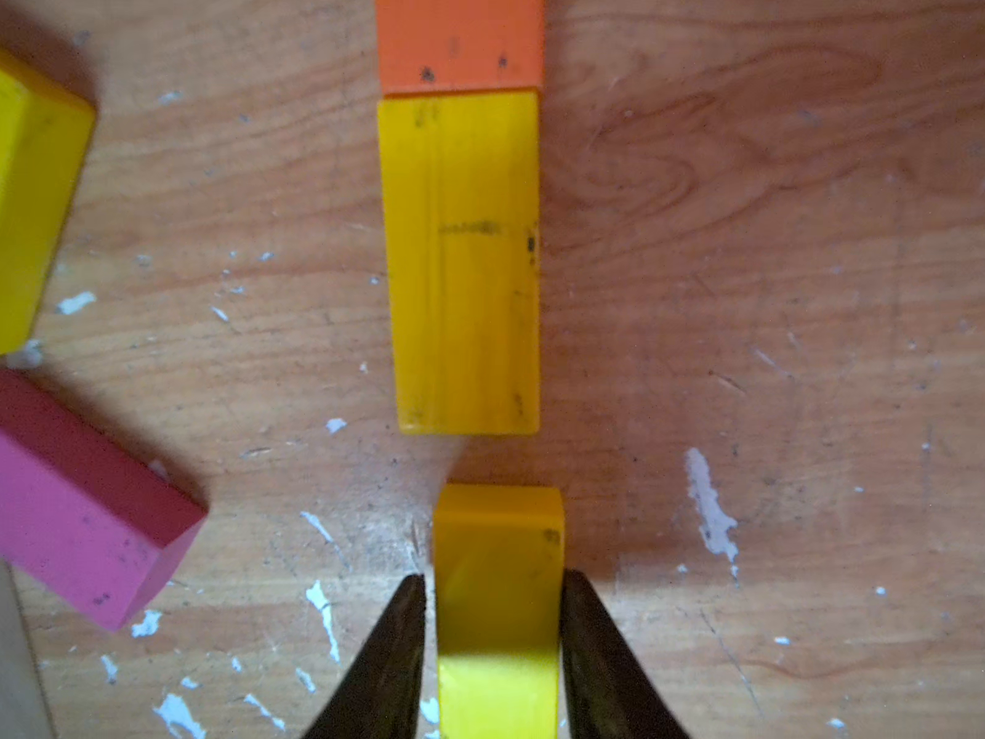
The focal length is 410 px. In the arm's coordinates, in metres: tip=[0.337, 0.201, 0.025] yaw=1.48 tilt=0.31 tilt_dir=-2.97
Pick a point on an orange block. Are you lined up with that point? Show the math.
Orange block: at (460, 44)
Where the gripper would land: (498, 596)
Offset right in the image ≈ -0.007 m
Offset up in the image ≈ 0.104 m
Image right, in the arm's axes = (cos(yaw), sin(yaw)) = (cos(1.48), sin(1.48)) = (0.091, 0.996)
Image up, in the arm's axes = (-sin(yaw), cos(yaw)) = (-0.996, 0.091)
Move = offset right * image right + offset up * image up = -0.007 * (0.091, 0.996) + 0.104 * (-0.996, 0.091) = (-0.104, 0.002) m
New position = tip + move = (0.337, 0.201) + (-0.104, 0.002) = (0.233, 0.203) m
Length of the move = sqrt((-0.104)^2 + 0.002^2) = 0.104 m
Lined up (within 0.02 m)? 0.104 >= 0.02, so no
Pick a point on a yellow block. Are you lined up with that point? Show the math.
Yellow block: at (495, 531)
Where the gripper would land: (498, 596)
Offset right in the image ≈ -0.001 m
Offset up in the image ≈ 0.019 m
Image right, in the arm's axes = (cos(yaw), sin(yaw)) = (cos(1.48), sin(1.48)) = (0.091, 0.996)
Image up, in the arm's axes = (-sin(yaw), cos(yaw)) = (-0.996, 0.091)
Move = offset right * image right + offset up * image up = -0.001 * (0.091, 0.996) + 0.019 * (-0.996, 0.091) = (-0.019, 0.001) m
New position = tip + move = (0.337, 0.201) + (-0.019, 0.001) = (0.318, 0.202) m
Length of the move = sqrt((-0.019)^2 + 0.001^2) = 0.019 m
Lined up (within 0.02 m)? 0.019 < 0.02, so yes
